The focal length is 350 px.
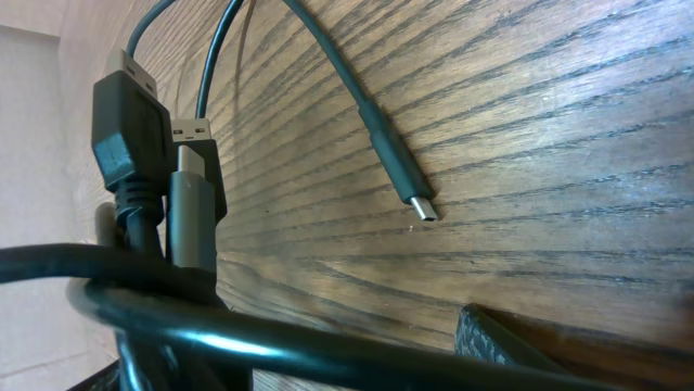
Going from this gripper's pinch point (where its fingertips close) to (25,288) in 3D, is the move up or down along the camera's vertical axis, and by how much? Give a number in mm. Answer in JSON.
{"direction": "down", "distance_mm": 138}

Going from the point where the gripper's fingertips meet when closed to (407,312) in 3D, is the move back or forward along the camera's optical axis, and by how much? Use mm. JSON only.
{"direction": "forward", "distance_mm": 18}

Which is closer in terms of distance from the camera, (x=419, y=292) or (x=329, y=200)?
(x=419, y=292)

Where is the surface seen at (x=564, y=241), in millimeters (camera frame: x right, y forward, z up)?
(50, 79, -11)

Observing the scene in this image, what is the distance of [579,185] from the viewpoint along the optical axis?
0.251 feet

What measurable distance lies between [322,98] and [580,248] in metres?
0.096

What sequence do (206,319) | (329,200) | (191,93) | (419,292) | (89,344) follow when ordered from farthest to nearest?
(89,344) > (191,93) > (329,200) > (419,292) > (206,319)

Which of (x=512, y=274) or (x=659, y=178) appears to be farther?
(x=512, y=274)

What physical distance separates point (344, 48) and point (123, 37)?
31.2 centimetres

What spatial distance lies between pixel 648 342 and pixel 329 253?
3.78 inches

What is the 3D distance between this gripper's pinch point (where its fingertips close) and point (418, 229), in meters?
0.035

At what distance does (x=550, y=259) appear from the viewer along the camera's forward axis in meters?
0.082

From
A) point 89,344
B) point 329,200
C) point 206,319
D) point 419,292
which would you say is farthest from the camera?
point 89,344

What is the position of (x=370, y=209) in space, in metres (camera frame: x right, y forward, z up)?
(0.009, 0.121, -0.005)

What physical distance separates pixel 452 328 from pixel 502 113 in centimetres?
6.1

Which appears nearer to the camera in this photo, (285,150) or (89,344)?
(285,150)

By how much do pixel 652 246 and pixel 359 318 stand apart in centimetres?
8.9

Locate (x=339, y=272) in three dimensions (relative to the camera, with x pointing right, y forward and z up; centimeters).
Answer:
(-0.2, 13.5, -3.0)

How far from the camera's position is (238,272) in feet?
0.646

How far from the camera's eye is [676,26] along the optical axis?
0.209 ft

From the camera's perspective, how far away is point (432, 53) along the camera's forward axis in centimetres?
9.9

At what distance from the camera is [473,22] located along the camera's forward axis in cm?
9.0

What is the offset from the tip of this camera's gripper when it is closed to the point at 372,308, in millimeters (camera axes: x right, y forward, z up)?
(10, 29, -6)

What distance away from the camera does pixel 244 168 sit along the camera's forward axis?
0.599 feet

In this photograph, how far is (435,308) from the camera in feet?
0.346

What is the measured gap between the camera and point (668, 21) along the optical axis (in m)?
0.064

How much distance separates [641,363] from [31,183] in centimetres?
88.2
